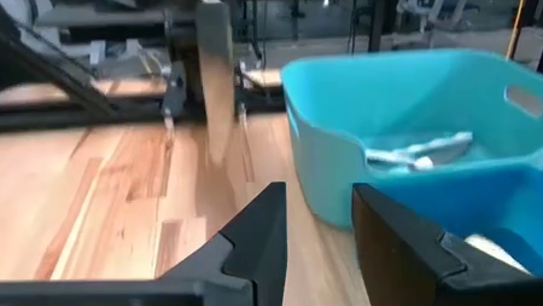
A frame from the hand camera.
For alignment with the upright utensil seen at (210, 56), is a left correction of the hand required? yes
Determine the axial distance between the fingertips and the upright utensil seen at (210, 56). about 13.6 cm
